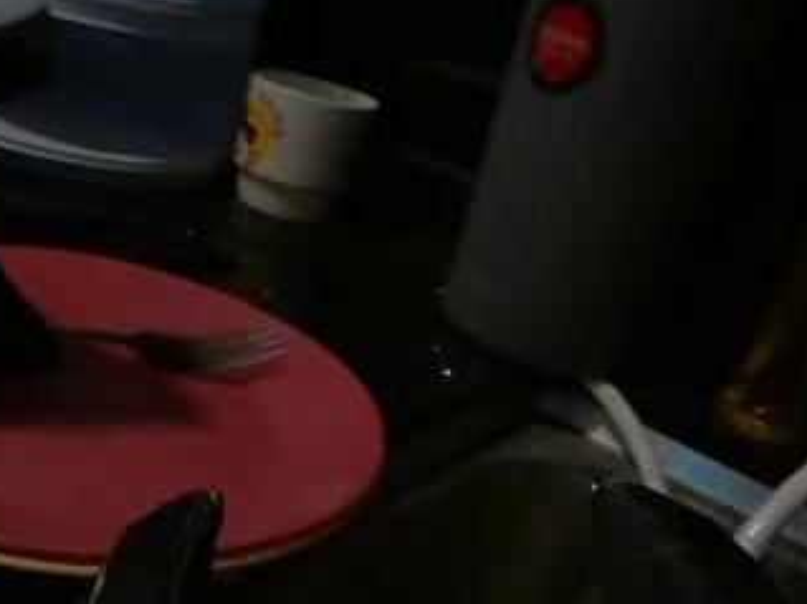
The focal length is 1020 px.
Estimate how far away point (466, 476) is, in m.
0.489
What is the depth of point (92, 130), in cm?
63.1
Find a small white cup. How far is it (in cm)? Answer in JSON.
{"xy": [304, 132], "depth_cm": 63.8}
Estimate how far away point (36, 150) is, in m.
0.622
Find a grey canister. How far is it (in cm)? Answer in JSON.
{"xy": [646, 31], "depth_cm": 46.4}
